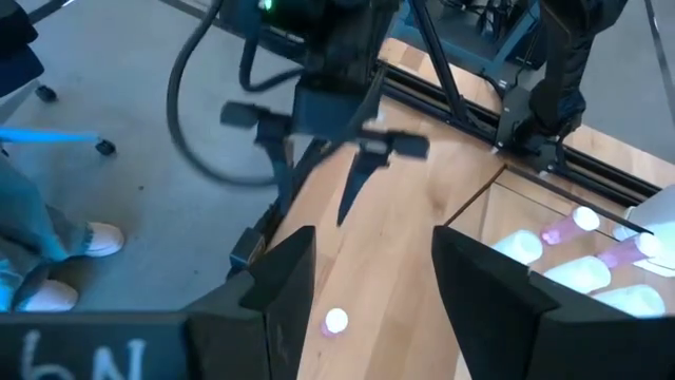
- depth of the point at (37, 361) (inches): 1.4
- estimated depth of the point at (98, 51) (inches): 66.0
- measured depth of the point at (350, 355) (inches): 17.6
